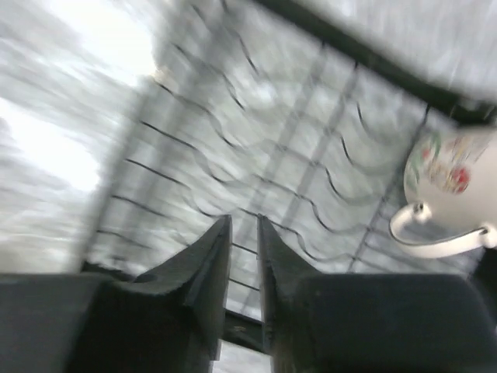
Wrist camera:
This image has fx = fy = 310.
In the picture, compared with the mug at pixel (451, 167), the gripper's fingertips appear lower.
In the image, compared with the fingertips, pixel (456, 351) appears lower.
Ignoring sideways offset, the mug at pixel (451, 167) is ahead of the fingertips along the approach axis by 102mm.
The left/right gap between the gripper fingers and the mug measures 177mm right.
